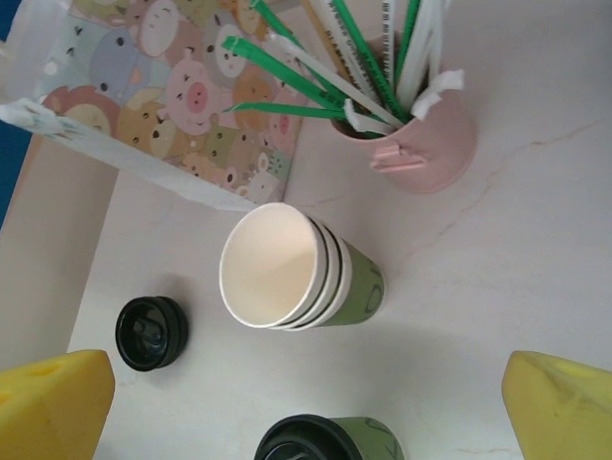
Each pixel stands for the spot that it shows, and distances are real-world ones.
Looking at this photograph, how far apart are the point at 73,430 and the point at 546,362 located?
10.0 cm

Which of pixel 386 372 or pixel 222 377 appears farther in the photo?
pixel 222 377

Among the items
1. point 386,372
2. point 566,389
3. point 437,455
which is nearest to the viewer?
point 566,389

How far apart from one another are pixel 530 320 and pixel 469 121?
172 millimetres

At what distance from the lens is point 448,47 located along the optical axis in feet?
1.320

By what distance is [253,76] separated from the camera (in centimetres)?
40.4

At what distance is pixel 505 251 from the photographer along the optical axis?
0.324 meters

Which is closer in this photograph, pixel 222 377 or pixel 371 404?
pixel 371 404

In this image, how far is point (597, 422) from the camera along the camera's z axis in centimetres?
6.6

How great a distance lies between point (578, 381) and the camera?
75 mm

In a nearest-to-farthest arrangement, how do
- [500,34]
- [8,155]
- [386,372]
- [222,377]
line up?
[386,372] < [500,34] < [222,377] < [8,155]

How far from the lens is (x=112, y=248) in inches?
25.72

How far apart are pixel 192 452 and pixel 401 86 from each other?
0.445m

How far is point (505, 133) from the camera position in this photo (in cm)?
34.8

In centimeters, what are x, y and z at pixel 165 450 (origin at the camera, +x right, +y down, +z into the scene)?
(-16.9, 26.6, 47.2)

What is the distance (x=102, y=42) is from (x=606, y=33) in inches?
15.63

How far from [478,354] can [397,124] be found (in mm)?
194

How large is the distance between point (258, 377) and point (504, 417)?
240 mm

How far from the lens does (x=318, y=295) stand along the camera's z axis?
261 mm

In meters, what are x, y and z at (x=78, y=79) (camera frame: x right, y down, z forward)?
(-0.161, -0.106, 0.276)

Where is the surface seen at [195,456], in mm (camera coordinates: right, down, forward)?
(-126, 258, 446)

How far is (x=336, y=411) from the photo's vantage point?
1.209 ft

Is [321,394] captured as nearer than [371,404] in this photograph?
No
